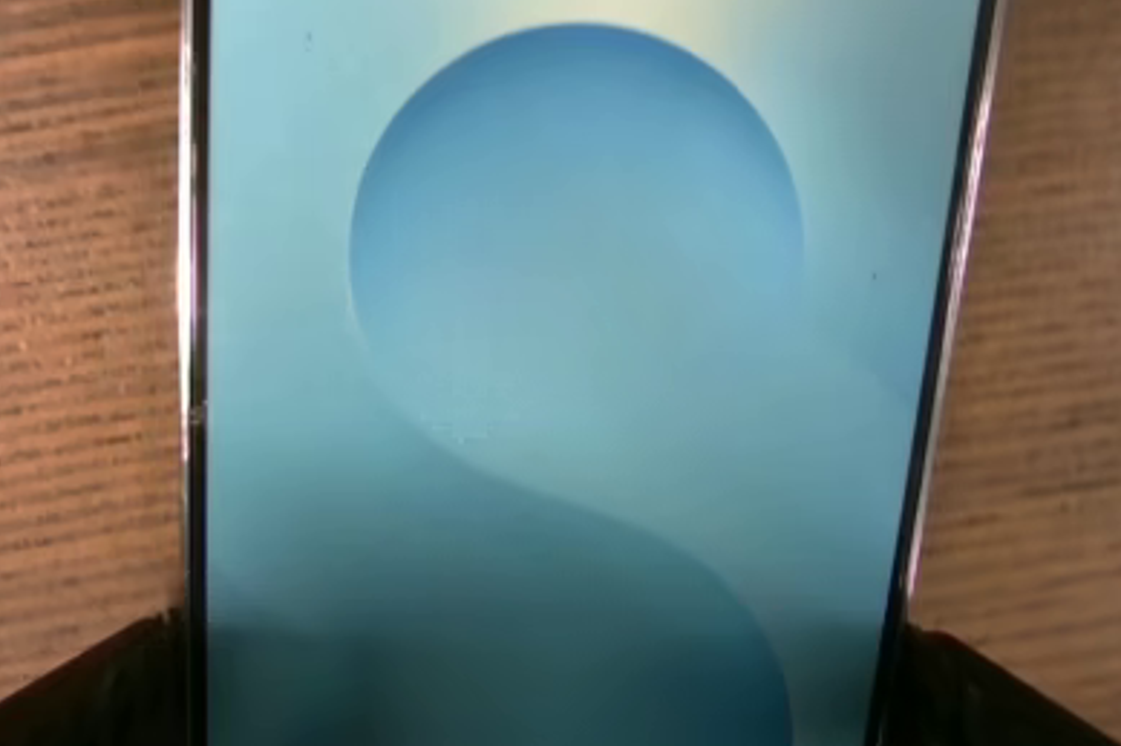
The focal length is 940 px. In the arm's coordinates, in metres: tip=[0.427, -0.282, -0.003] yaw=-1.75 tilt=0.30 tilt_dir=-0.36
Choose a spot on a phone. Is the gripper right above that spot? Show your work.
Phone: pixel (589, 50)
Where the gripper would land: (545, 674)
Gap right in the picture ≈ 0.003 m
Gap up in the picture ≈ 0.061 m
Picture right, in the arm's axes = (cos(yaw), sin(yaw)) = (cos(-1.75), sin(-1.75)) = (-0.178, -0.984)
Picture up, in the arm's axes = (-sin(yaw), cos(yaw)) = (0.984, -0.178)
Move = gap right * picture right + gap up * picture up = 0.003 * (-0.178, -0.984) + 0.061 * (0.984, -0.178) = (0.059, -0.014) m
Target = tip + move = (0.427, -0.282) + (0.059, -0.014) = (0.486, -0.296) m
Distance to move = sqrt(0.059^2 + (-0.014)^2) = 0.061 m
Lined up (within 0.02 m)? 0.061 >= 0.02, so no
